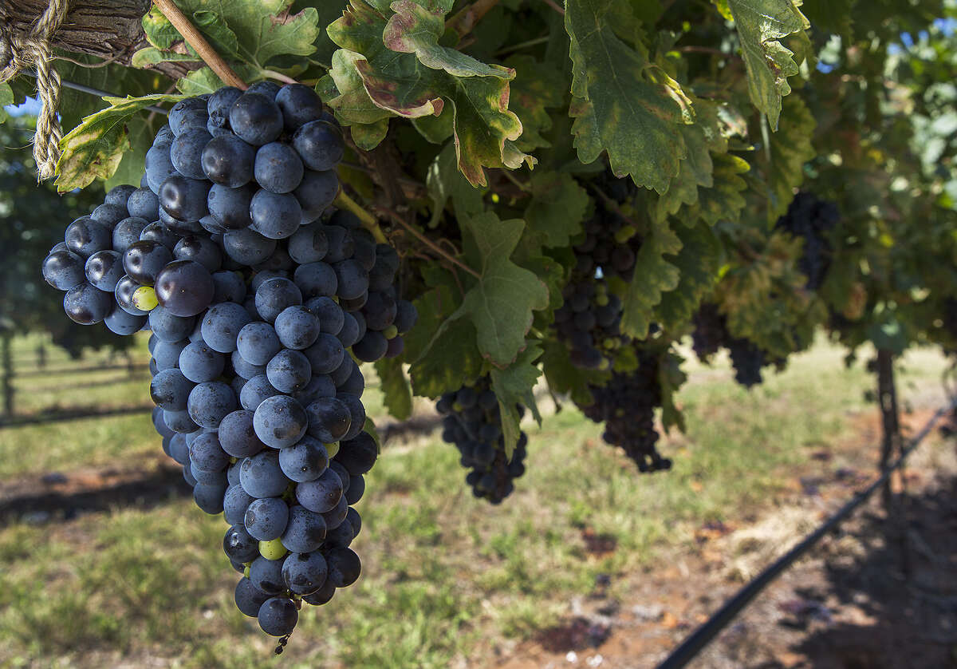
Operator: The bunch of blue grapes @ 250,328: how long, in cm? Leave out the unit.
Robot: 21.5
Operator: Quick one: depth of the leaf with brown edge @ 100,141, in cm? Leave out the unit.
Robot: 36.5
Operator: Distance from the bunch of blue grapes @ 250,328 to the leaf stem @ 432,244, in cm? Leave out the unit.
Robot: 16.3
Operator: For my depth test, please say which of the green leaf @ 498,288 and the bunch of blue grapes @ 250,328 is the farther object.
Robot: green leaf
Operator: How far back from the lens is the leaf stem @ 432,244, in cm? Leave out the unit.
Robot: 47.3
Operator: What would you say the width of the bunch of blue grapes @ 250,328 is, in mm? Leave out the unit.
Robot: 130
